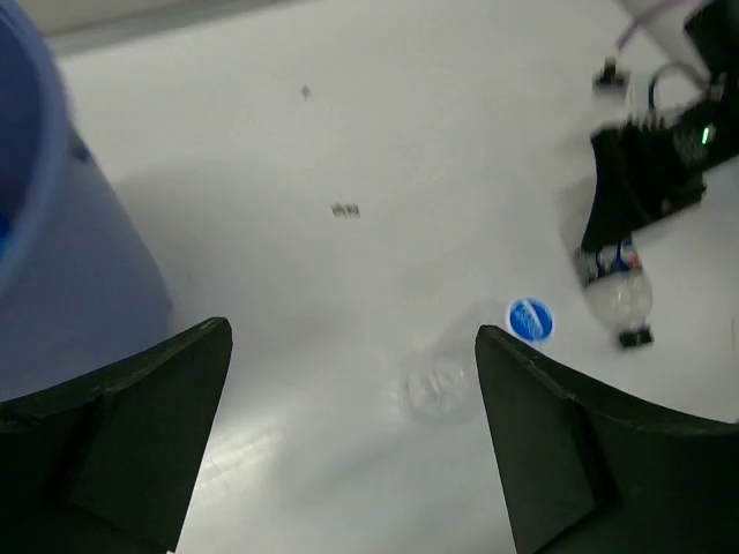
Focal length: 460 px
> For this image, determine the depth of pixel <581, 246>. A rough figure will do. Spell it out.
Forty-seven centimetres
> At what distance from the camera does pixel <184, 252> appear? A rough figure will do. Spell it out.
Forty-four centimetres
> What's the distance to pixel <465, 434> from the camera position? A rough figure will do. Spell it out.
Forty-one centimetres
